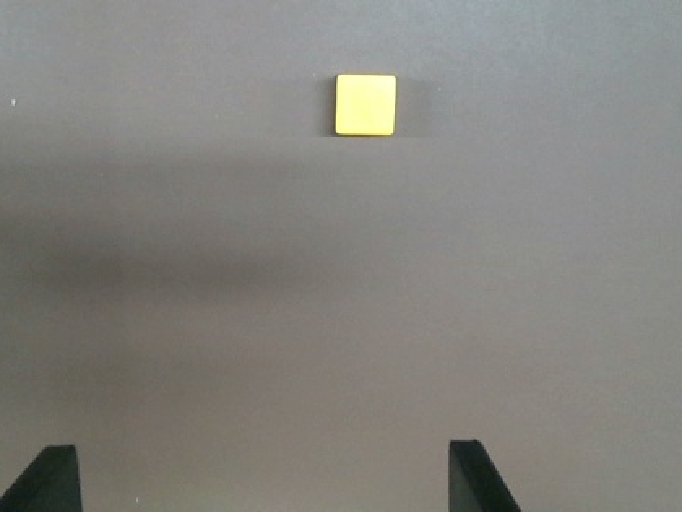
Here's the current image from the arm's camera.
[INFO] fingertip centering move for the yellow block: Right by 6.5cm, up by 12.3cm.
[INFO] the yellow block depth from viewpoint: 54.1cm.
